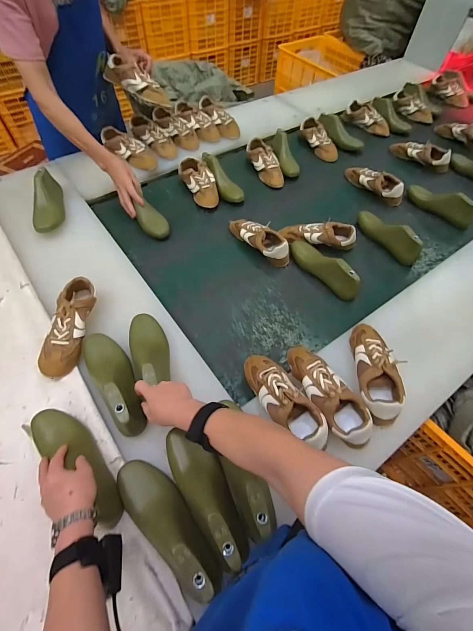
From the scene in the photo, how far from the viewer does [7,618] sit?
429mm

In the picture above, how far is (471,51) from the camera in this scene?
1.58m

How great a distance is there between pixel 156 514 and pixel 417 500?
38.6cm

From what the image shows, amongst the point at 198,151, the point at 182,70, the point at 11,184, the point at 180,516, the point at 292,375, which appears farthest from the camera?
the point at 182,70

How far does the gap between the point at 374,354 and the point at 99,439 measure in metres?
0.57

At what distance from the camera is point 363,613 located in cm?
17.8

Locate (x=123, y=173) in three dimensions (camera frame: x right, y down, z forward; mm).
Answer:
(-341, -427, 916)

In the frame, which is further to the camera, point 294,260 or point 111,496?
point 294,260

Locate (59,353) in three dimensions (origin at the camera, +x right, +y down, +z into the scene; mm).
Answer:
(-370, 80, 624)

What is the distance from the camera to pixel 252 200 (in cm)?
104.3

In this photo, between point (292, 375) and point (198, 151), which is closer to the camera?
point (292, 375)

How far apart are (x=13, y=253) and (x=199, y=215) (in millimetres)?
545

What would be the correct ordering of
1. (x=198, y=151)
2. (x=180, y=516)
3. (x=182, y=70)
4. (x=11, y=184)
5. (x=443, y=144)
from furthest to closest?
1. (x=182, y=70)
2. (x=443, y=144)
3. (x=198, y=151)
4. (x=11, y=184)
5. (x=180, y=516)

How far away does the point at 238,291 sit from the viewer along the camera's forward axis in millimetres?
822

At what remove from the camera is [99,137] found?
1073 mm

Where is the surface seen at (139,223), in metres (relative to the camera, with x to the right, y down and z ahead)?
(-0.310, -0.290, 0.962)

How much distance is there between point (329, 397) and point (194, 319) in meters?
0.38

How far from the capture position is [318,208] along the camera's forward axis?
3.027ft

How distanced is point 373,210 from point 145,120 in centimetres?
91.5

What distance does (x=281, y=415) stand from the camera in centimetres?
54.5

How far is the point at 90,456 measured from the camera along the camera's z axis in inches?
20.94

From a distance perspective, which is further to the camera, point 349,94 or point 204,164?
point 349,94

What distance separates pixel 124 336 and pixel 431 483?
0.95 meters
